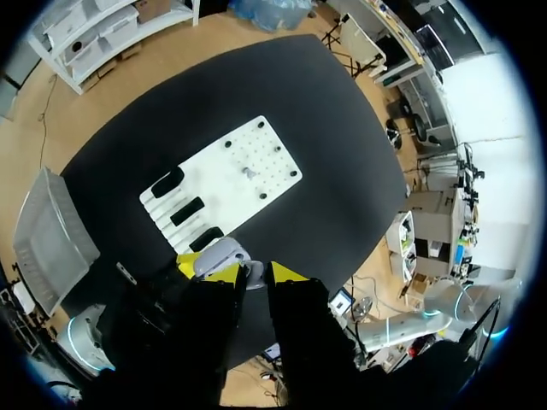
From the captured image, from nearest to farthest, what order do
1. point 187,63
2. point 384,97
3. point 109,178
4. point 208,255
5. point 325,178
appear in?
point 208,255, point 109,178, point 325,178, point 187,63, point 384,97

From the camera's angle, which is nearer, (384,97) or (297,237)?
(297,237)

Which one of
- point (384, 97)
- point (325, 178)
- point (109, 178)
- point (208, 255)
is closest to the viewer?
point (208, 255)

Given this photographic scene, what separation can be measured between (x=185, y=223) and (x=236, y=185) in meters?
0.12

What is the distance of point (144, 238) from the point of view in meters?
0.29

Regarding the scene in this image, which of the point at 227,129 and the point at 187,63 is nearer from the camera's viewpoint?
the point at 227,129

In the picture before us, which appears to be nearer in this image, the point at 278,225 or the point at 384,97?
the point at 278,225

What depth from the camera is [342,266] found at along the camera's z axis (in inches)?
16.86

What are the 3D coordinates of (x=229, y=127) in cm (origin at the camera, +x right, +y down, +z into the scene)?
(-6.6, -14.3, 33.8)

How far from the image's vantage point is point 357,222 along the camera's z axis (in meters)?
0.44

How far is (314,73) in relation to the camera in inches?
15.69

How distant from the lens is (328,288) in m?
0.42

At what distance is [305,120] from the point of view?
1.273ft

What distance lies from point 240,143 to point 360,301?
1826mm

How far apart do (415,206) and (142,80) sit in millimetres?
2636

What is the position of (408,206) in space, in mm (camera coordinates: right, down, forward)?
(1519, 73, 1418)

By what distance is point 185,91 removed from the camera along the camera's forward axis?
0.31 m

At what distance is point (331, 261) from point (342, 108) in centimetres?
41.4

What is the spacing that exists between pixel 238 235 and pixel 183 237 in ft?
0.35

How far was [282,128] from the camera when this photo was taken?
14.60 inches

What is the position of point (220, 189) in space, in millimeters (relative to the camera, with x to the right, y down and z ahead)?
(-77, -19, 330)

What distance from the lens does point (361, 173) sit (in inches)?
17.43

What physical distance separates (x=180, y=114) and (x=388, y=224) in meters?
0.66
